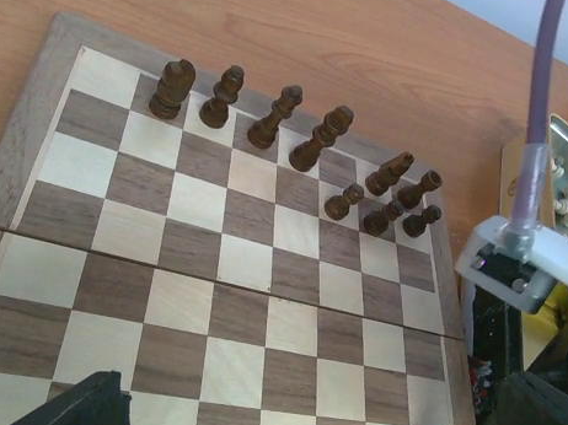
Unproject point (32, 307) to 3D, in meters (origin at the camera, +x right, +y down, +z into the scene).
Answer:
(-0.103, 0.039, 0.200)

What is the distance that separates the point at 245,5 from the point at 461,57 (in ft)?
0.95

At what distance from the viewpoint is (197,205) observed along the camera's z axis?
0.860ft

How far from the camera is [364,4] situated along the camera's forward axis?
1.668 ft

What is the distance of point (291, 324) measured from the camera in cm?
25.5

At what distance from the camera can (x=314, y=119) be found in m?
0.34

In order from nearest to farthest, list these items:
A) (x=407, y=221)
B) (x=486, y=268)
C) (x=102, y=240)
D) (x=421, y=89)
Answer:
(x=486, y=268) < (x=102, y=240) < (x=407, y=221) < (x=421, y=89)

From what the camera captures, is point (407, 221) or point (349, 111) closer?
point (349, 111)

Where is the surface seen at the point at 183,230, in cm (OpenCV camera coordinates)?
(-5.1, 0.9, 25.1)

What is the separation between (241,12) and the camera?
0.40 metres

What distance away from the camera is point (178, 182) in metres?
0.26

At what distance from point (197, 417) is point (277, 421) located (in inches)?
1.56

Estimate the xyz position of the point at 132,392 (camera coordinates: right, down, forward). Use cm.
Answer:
(-2.7, 3.2, 8.6)

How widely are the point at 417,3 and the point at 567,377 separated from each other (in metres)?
0.50

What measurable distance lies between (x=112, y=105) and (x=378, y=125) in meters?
0.23

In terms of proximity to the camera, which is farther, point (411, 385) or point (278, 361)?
point (411, 385)

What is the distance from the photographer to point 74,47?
274 millimetres

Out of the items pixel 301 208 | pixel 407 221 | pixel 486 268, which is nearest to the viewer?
pixel 486 268

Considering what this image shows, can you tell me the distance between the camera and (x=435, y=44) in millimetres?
546

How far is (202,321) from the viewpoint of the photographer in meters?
0.23

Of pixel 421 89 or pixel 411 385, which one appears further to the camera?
pixel 421 89

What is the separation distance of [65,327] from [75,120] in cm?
10.8

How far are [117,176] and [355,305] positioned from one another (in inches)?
5.92
